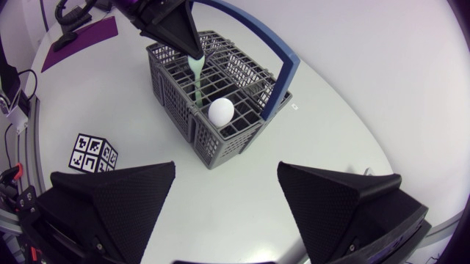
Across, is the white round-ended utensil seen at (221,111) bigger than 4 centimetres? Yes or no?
No.
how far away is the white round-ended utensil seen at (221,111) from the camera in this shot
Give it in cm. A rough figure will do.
The white round-ended utensil seen at (221,111) sits about 17 centimetres away.
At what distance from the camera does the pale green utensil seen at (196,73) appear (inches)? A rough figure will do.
Looks like 8 inches.
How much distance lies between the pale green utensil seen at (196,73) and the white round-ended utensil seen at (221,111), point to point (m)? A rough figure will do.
It comes to 0.07 metres.
